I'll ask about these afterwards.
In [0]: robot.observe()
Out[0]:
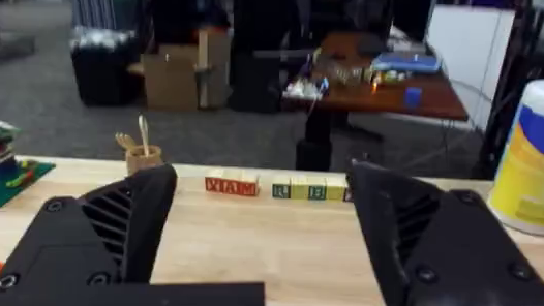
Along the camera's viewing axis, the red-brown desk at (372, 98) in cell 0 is 1.46m out.
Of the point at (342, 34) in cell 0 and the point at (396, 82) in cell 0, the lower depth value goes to the point at (396, 82) in cell 0.
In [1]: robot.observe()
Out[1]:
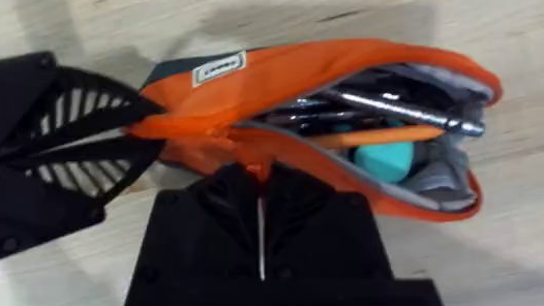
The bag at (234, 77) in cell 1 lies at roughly 0.21m from the camera.
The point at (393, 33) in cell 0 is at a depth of 2.88m.
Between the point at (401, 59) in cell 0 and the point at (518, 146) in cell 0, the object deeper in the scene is the point at (401, 59) in cell 0.
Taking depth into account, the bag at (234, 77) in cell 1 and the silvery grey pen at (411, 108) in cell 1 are 0.11m apart.
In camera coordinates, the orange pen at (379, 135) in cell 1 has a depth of 0.24m.
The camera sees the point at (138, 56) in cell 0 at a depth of 3.49m.
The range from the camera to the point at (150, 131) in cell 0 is 2.93m.
